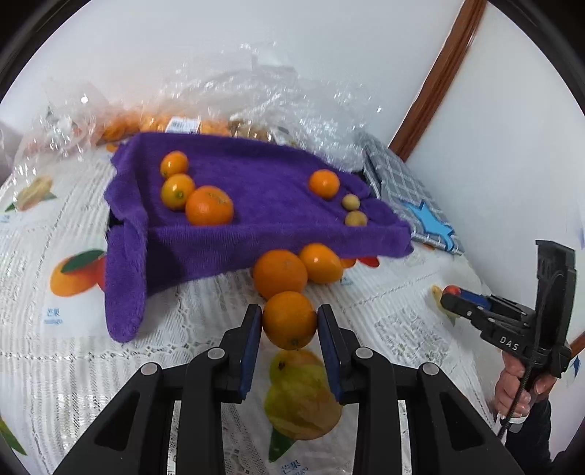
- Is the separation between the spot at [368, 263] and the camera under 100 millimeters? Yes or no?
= no
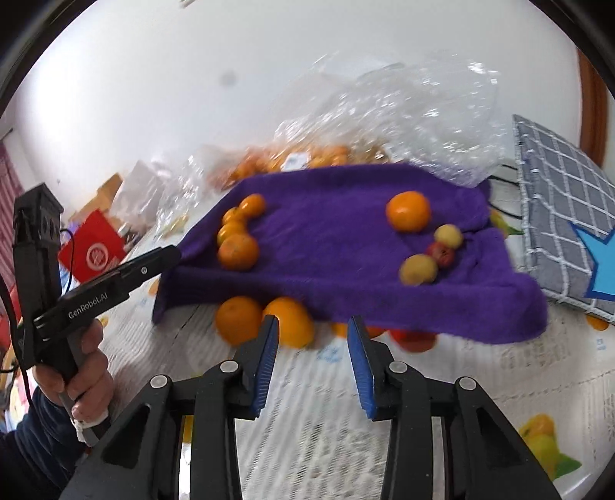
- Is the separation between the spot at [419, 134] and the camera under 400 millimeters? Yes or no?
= yes
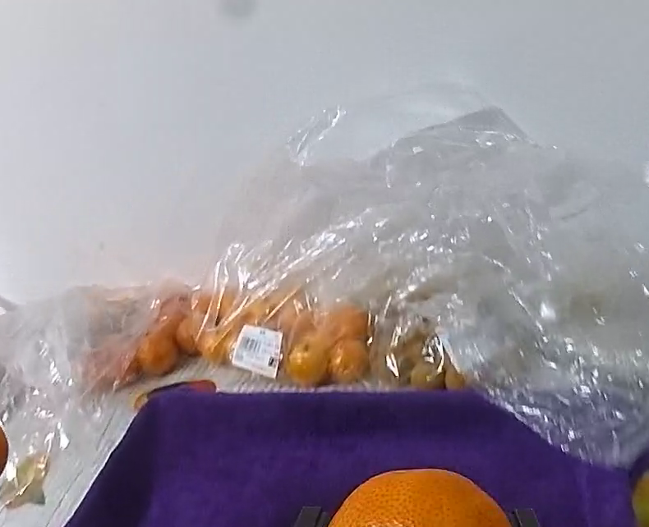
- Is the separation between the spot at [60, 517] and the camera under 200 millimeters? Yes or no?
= no
